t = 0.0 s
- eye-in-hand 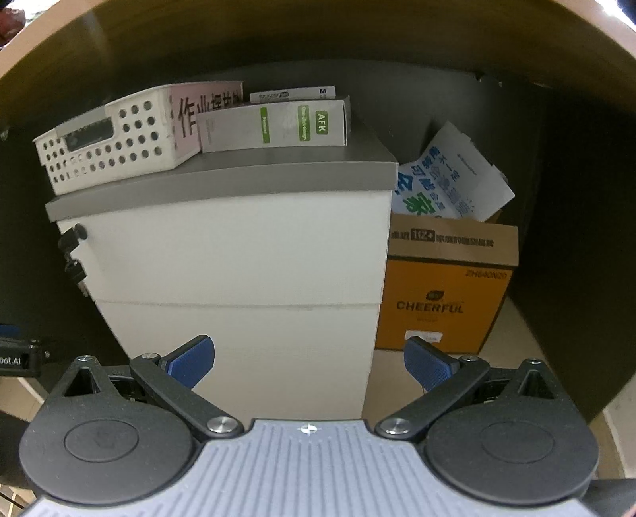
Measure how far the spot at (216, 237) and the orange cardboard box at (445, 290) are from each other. ~20.7 in
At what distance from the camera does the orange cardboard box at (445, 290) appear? Somewhere near 24.5 in.
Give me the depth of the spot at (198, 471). The spot at (198, 471) sits about 1.6 in away.
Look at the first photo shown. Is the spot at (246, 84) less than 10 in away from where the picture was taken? No.
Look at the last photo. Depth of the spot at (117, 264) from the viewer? Close to 12.2 in.
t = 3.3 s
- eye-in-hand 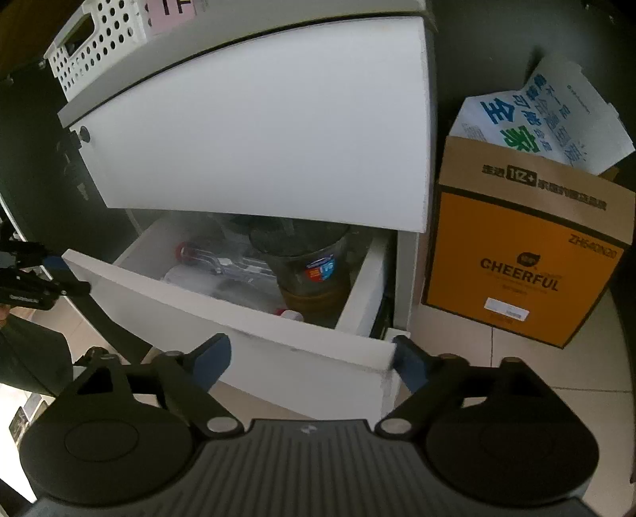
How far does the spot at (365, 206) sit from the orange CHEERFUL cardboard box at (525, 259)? The distance is about 16.0 in.
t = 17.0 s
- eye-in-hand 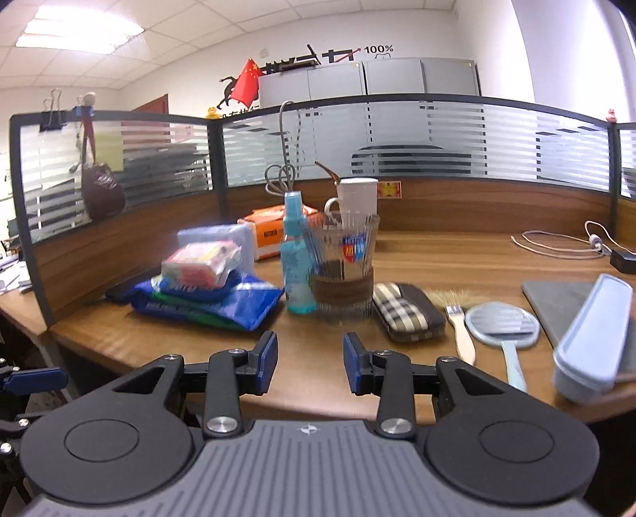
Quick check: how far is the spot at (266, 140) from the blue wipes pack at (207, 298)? I'd say 23.3 in.
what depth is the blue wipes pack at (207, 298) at That's 14.0 in.
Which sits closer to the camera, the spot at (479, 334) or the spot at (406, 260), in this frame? The spot at (479, 334) is closer.
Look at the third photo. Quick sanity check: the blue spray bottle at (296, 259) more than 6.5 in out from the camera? Yes.
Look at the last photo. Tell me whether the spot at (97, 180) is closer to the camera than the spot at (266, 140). Yes.
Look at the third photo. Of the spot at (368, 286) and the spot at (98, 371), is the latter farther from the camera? Yes.
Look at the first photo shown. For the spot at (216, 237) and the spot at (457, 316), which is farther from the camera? The spot at (457, 316), it's more distant.
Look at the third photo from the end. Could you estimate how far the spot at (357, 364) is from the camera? Around 15.1 in.
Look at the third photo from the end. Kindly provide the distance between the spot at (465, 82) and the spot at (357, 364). I get 26.9 in.
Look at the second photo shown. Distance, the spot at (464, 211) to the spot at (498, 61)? It's about 12.9 in.
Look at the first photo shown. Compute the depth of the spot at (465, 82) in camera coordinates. It's 22.1 in away.
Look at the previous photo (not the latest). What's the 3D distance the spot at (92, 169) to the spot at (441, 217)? About 20.7 in.
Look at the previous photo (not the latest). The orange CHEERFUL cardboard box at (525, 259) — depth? The camera is 16.5 in from the orange CHEERFUL cardboard box at (525, 259).
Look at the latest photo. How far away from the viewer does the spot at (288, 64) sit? Roughly 92.3 in.
